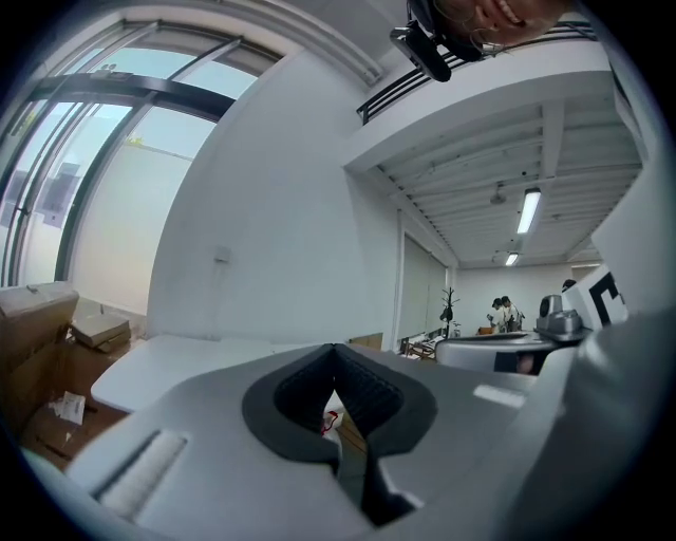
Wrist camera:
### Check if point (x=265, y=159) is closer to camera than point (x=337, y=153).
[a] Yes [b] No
[a]

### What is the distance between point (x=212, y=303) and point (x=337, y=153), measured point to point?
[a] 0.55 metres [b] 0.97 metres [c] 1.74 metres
[c]

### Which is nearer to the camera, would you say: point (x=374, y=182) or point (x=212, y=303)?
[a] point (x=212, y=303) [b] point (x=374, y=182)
[a]

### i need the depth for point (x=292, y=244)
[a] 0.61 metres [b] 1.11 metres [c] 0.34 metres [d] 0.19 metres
[b]

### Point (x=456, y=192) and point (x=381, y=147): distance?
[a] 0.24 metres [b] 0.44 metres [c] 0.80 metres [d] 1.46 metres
[d]

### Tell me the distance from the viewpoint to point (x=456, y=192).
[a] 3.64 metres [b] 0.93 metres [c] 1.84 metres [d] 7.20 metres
[c]

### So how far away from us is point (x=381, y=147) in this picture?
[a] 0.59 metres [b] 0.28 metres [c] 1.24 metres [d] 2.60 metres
[c]

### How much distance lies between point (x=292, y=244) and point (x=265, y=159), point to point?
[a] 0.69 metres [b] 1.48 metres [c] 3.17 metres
[a]

